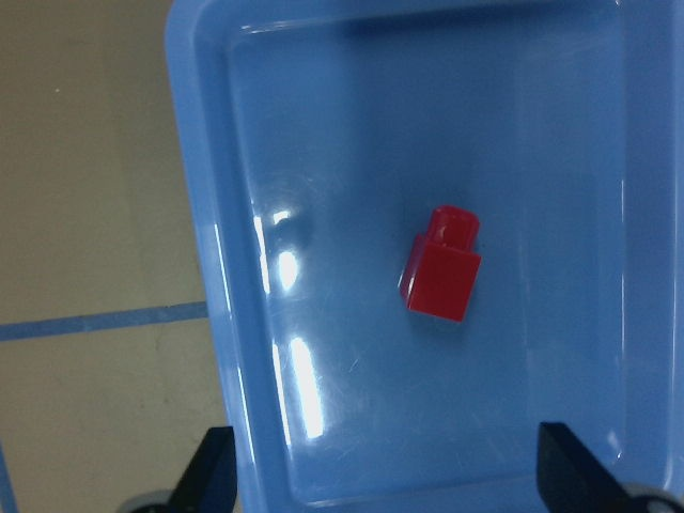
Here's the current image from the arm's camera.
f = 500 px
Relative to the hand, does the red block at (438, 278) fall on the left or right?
right
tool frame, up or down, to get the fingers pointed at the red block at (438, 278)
up
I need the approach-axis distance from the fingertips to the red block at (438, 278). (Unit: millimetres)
104 millimetres
